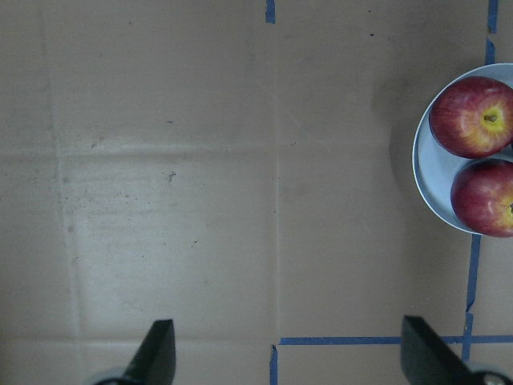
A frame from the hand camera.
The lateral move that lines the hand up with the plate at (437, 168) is 0.180 m to the right.
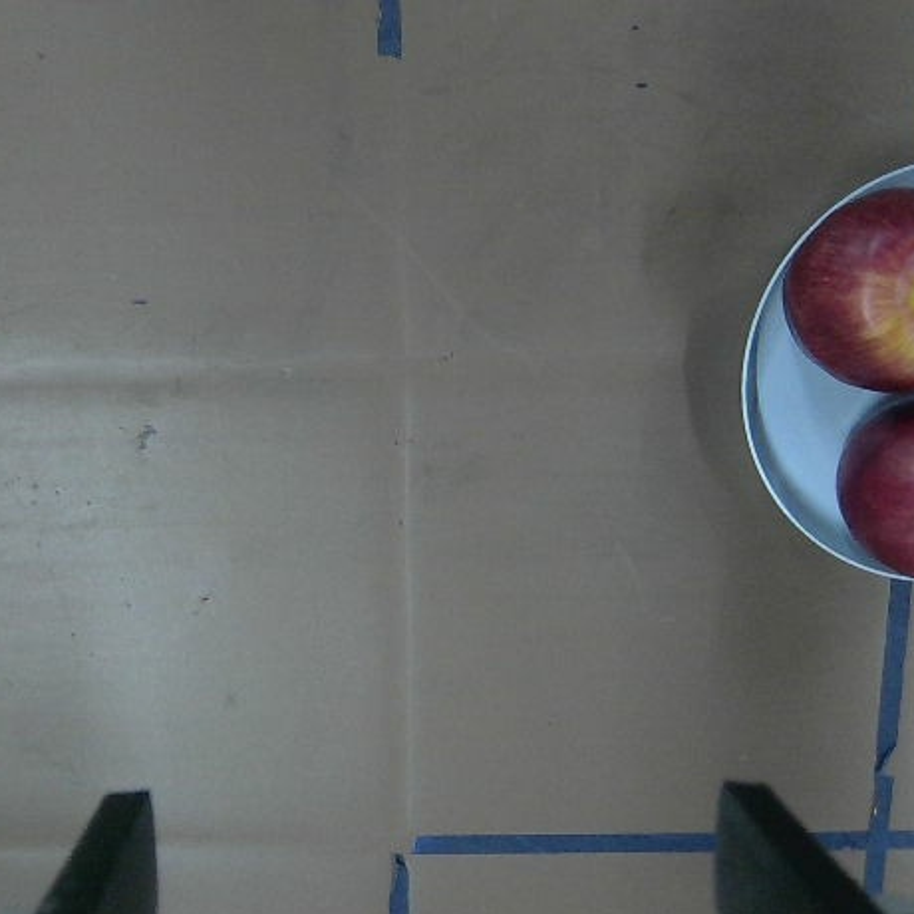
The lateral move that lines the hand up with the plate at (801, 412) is 0.179 m to the right.
